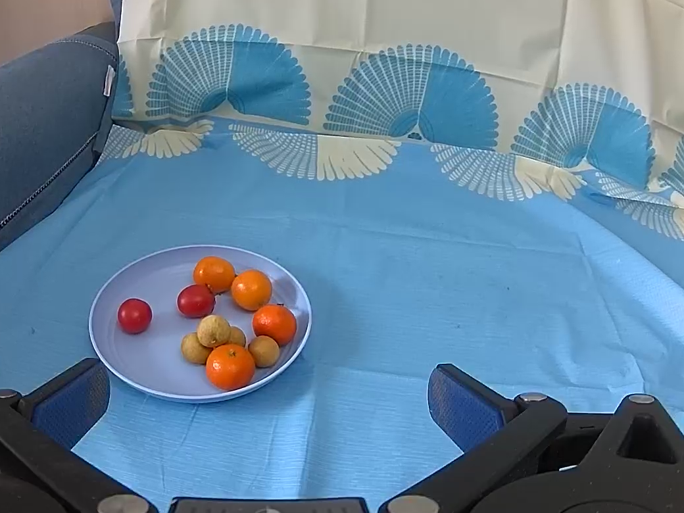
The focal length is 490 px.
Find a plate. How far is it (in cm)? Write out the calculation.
Position in the image: (148, 362)
Edges: (89, 324), (310, 324)
Size in pixels = 310 - 89 = 221 px
True size ≈ 19.2 cm
Distance from the camera = focal length · true size / size in pixels = 490 · 19.2 / 221 = 42.6 cm
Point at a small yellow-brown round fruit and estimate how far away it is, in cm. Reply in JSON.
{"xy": [266, 350], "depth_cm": 39.1}
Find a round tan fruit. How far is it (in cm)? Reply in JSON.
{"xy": [193, 350], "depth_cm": 39.3}
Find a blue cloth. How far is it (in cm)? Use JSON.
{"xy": [569, 300], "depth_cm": 46.4}
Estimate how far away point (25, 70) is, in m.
0.613
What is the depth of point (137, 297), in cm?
45.6
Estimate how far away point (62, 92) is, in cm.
63.0
